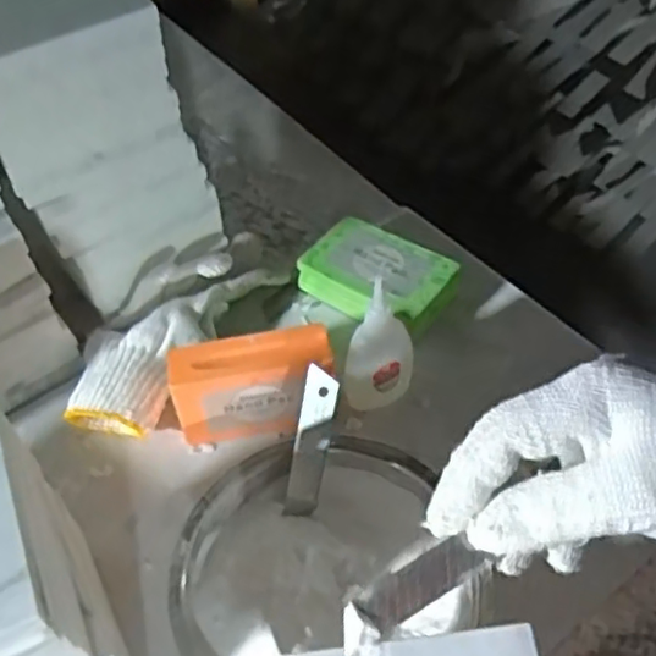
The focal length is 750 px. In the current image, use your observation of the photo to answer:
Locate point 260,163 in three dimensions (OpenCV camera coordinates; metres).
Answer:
(-0.057, -0.140, 0.637)

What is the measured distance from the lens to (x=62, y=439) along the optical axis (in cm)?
45.3

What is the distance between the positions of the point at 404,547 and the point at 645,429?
14.9 cm

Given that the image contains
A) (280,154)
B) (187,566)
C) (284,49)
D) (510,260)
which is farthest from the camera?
(284,49)

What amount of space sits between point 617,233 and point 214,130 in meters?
1.133

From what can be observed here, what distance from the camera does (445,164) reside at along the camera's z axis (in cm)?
165.5

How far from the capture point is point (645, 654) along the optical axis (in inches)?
14.96

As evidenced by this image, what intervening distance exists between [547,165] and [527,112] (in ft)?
0.379

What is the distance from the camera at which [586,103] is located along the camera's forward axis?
149.2 centimetres

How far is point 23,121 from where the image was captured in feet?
1.215

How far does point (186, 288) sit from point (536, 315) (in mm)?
234

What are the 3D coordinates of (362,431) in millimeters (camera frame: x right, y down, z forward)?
(20, 63, 458)

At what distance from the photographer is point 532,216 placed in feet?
5.433

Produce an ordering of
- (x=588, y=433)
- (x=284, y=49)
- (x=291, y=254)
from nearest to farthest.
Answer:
(x=588, y=433), (x=291, y=254), (x=284, y=49)

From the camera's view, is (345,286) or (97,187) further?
(345,286)

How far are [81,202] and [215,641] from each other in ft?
0.805

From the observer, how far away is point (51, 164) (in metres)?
0.395

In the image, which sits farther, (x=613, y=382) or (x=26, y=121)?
(x=26, y=121)

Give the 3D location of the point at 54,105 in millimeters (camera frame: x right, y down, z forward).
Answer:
(-138, -112, 373)

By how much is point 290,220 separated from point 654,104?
1.008m

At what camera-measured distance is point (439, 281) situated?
491 mm

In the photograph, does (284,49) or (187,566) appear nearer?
(187,566)

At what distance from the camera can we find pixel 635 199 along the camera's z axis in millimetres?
1508
